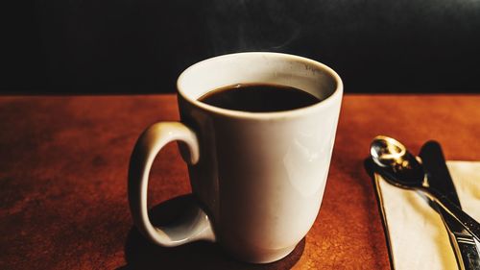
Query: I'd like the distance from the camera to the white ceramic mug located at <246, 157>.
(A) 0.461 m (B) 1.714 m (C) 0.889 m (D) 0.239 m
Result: D
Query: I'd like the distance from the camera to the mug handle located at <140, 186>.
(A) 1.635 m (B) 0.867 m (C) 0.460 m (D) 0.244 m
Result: D
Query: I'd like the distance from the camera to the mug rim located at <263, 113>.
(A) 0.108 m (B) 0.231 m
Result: B
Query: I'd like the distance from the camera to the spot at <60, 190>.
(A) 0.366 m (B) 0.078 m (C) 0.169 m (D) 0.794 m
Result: A
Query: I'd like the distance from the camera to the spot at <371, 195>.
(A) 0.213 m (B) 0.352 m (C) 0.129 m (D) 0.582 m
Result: B
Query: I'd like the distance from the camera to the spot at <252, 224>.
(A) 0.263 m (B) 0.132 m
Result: A
